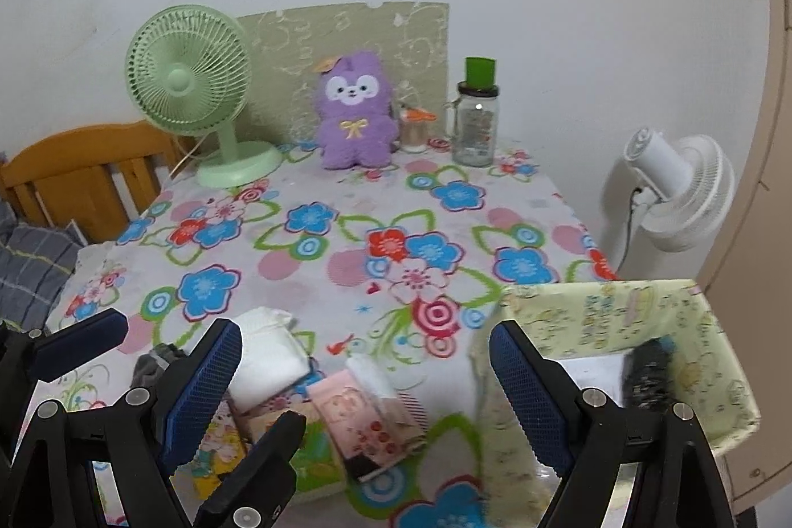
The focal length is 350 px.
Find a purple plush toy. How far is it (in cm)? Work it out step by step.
Location: (354, 113)
Edge pixels: (318, 112), (391, 109)
Apparent size = sqrt((391 - 318)**2 + (112 - 109)**2) = 73 px
Actual size ~ 12.7 cm
Depth = focal length * actual size / apparent size = 350 * 12.7 / 73 = 60.9 cm
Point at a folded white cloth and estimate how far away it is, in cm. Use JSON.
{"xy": [268, 355], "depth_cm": 27.1}
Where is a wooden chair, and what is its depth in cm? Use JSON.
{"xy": [83, 176], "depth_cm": 73.4}
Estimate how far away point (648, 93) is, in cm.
58.3
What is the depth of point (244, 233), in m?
0.46
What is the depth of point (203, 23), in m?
0.39
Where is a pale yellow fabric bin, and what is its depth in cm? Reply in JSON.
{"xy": [613, 345], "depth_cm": 23.8}
